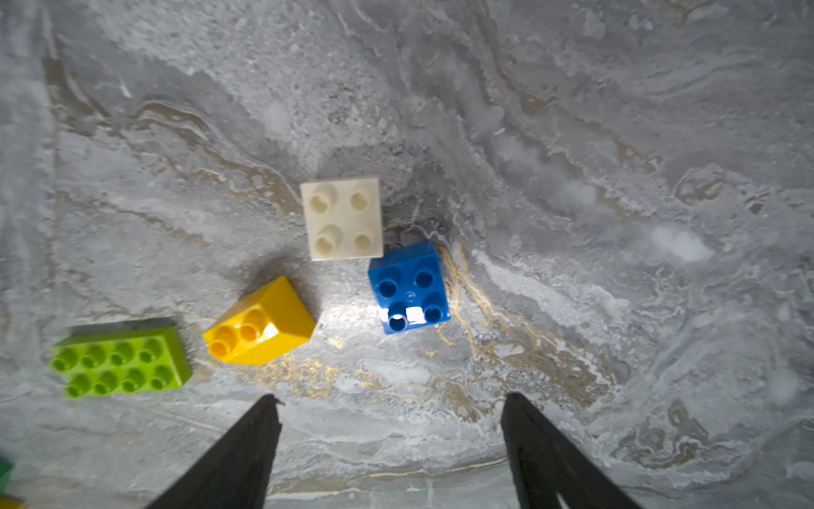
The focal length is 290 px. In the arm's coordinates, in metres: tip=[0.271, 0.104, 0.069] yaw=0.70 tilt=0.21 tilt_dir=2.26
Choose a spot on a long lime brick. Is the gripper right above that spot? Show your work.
Long lime brick: pixel (121, 357)
Spot straight below the gripper: (396, 319)
Error right in the picture ~ -0.148 m
Error up in the picture ~ -0.019 m
Picture right, in the arm's axes = (cos(yaw), sin(yaw)) = (cos(0.70), sin(0.70)) = (0.765, 0.644)
Picture up, in the arm's axes = (-sin(yaw), cos(yaw)) = (-0.644, 0.765)
Move = error right * picture right + error up * picture up = -0.148 * (0.765, 0.644) + (-0.019) * (-0.644, 0.765) = (-0.101, -0.110) m
Goal = tip + move = (0.271, 0.104) + (-0.101, -0.110) = (0.170, -0.006) m
Distance to move = sqrt((-0.101)**2 + (-0.110)**2) = 0.149 m
Lined up (within 0.02 m)? 0.149 >= 0.02, so no
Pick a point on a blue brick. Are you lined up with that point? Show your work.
Blue brick: pixel (409, 287)
Spot straight below the gripper: (396, 319)
Error right in the picture ~ 0.006 m
Error up in the picture ~ 0.027 m
Picture right, in the arm's axes = (cos(yaw), sin(yaw)) = (cos(0.70), sin(0.70)) = (0.765, 0.644)
Picture up, in the arm's axes = (-sin(yaw), cos(yaw)) = (-0.644, 0.765)
Move = error right * picture right + error up * picture up = 0.006 * (0.765, 0.644) + 0.027 * (-0.644, 0.765) = (-0.013, 0.025) m
Goal = tip + move = (0.271, 0.104) + (-0.013, 0.025) = (0.258, 0.129) m
Distance to move = sqrt((-0.013)**2 + 0.025**2) = 0.028 m
Lined up (within 0.02 m)? 0.028 >= 0.02, so no
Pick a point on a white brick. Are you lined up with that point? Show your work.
White brick: pixel (342, 218)
Spot straight below the gripper: (396, 319)
Error right in the picture ~ -0.023 m
Error up in the picture ~ 0.055 m
Picture right, in the arm's axes = (cos(yaw), sin(yaw)) = (cos(0.70), sin(0.70)) = (0.765, 0.644)
Picture up, in the arm's axes = (-sin(yaw), cos(yaw)) = (-0.644, 0.765)
Move = error right * picture right + error up * picture up = -0.023 * (0.765, 0.644) + 0.055 * (-0.644, 0.765) = (-0.053, 0.027) m
Goal = tip + move = (0.271, 0.104) + (-0.053, 0.027) = (0.218, 0.131) m
Distance to move = sqrt((-0.053)**2 + 0.027**2) = 0.059 m
Lined up (within 0.02 m)? 0.059 >= 0.02, so no
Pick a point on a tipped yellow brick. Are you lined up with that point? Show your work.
Tipped yellow brick: pixel (260, 325)
Spot straight below the gripper: (396, 319)
Error right in the picture ~ -0.059 m
Error up in the picture ~ 0.012 m (as if seen from straight overhead; perspective puts the point's pixel below the landing spot)
Picture right, in the arm's axes = (cos(yaw), sin(yaw)) = (cos(0.70), sin(0.70)) = (0.765, 0.644)
Picture up, in the arm's axes = (-sin(yaw), cos(yaw)) = (-0.644, 0.765)
Move = error right * picture right + error up * picture up = -0.059 * (0.765, 0.644) + 0.012 * (-0.644, 0.765) = (-0.053, -0.029) m
Goal = tip + move = (0.271, 0.104) + (-0.053, -0.029) = (0.218, 0.075) m
Distance to move = sqrt((-0.053)**2 + (-0.029)**2) = 0.060 m
Lined up (within 0.02 m)? 0.060 >= 0.02, so no
